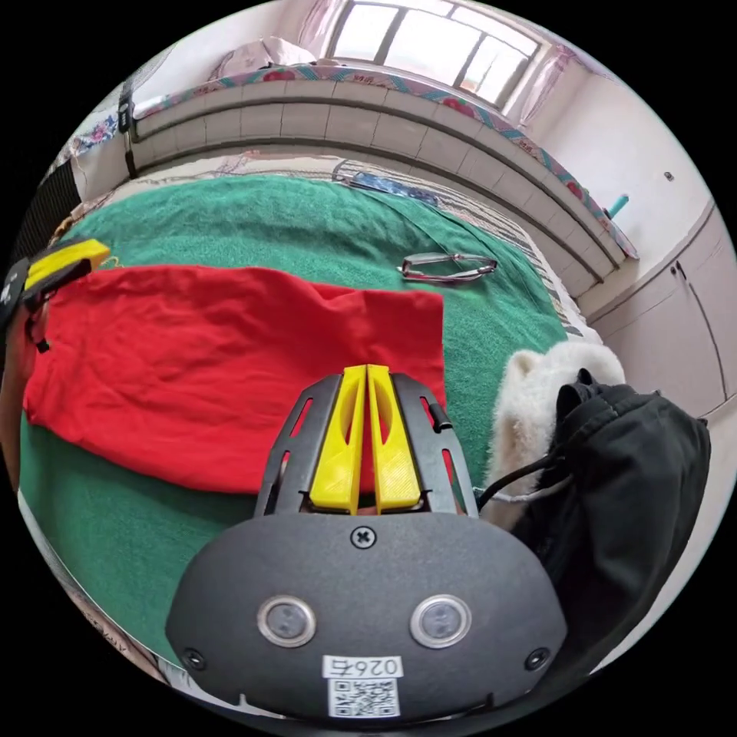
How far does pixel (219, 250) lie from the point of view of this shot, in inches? 7.8 inches.
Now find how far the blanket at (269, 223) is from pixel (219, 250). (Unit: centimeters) 7.3 centimeters.
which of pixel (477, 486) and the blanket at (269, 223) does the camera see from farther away The blanket at (269, 223).
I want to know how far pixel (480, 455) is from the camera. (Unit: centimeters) 17.9 centimeters.
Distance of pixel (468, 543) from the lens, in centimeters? 4.1 centimeters.
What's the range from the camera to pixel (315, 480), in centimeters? 6.4 centimeters.
